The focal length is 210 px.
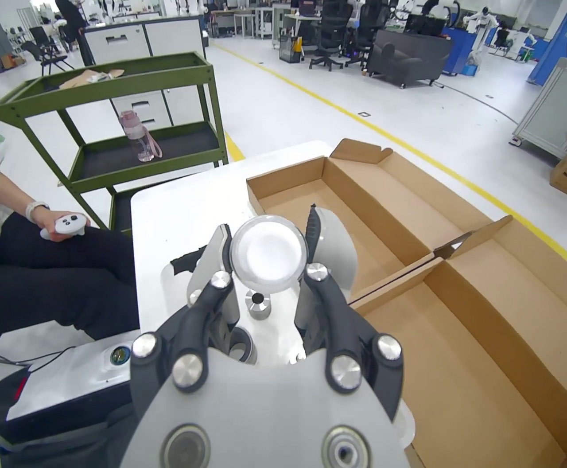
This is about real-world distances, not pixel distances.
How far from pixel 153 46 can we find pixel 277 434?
6.229 ft

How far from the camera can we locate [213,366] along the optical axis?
0.059 metres

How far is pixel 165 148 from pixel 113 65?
377 mm

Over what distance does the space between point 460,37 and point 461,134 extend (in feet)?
7.371

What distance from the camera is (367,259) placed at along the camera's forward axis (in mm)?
399

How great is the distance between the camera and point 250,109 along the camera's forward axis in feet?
7.477

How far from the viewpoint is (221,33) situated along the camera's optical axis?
16.215ft

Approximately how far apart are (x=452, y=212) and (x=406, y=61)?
3084 millimetres

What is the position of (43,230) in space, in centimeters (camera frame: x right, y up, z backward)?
(-57.6, -1.6, -49.3)

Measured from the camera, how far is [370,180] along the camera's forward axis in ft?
1.571

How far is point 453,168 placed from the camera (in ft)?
4.962

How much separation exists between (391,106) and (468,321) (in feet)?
8.700

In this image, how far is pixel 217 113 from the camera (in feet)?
2.799

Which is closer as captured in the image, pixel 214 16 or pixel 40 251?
pixel 40 251

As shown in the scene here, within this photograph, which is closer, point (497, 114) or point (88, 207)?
point (88, 207)

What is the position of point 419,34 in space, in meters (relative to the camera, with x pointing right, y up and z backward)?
(1.762, 2.305, -2.345)

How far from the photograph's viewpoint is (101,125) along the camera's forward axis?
2097mm

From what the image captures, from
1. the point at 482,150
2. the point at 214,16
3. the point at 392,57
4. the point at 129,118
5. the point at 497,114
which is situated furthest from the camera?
the point at 214,16

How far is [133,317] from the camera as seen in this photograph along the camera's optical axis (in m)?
0.590

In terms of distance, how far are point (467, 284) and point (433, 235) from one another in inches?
4.14

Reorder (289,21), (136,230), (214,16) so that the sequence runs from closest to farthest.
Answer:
(136,230), (289,21), (214,16)

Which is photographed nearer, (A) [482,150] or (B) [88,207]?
(B) [88,207]

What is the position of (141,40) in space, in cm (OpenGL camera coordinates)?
(-83.5, 115.4, -124.7)
